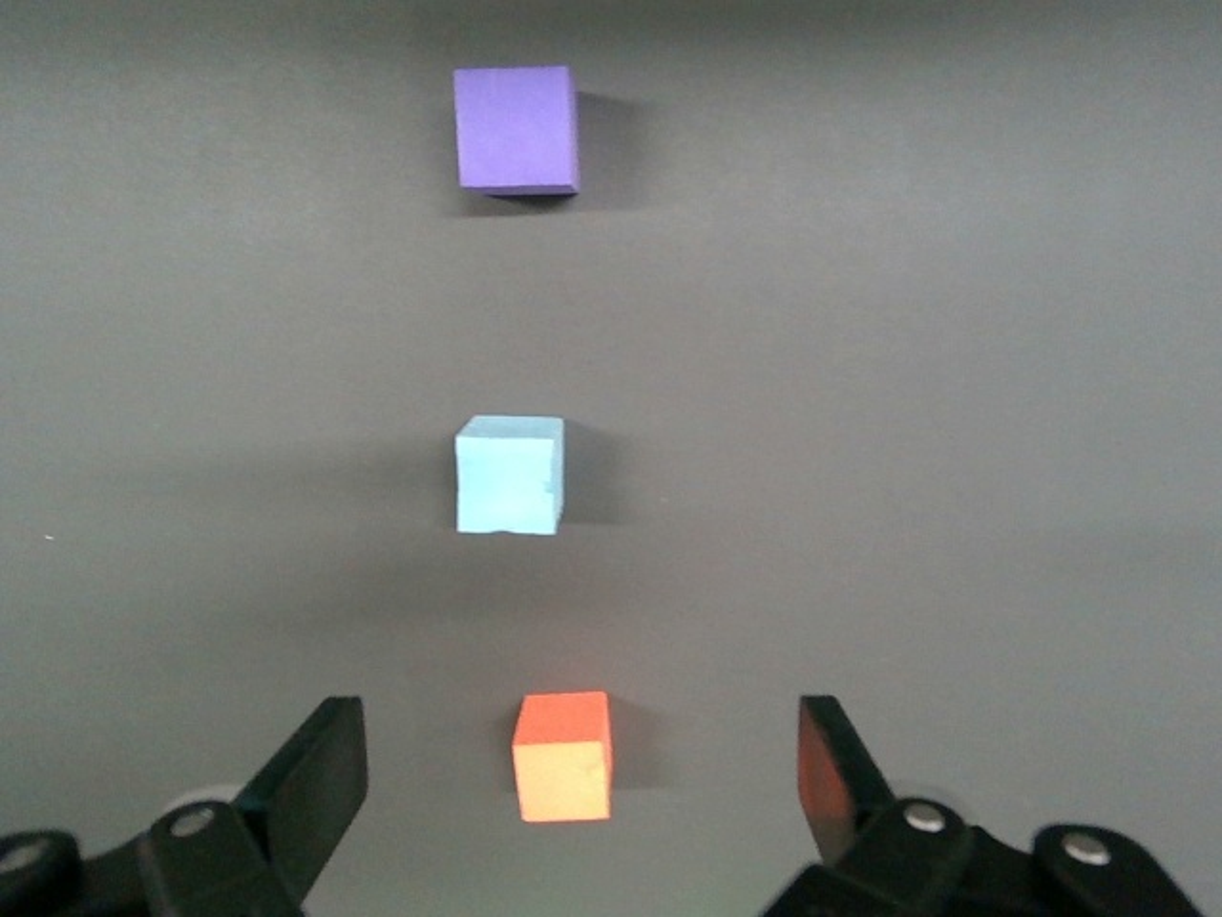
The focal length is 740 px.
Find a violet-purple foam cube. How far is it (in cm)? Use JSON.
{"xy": [514, 128], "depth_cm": 39.5}
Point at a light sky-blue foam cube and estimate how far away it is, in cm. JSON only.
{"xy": [506, 474], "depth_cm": 43.9}
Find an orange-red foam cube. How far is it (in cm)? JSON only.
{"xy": [564, 757], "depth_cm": 49.2}
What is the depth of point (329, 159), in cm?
45.5
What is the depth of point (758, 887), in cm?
58.5
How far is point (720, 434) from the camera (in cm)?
49.3
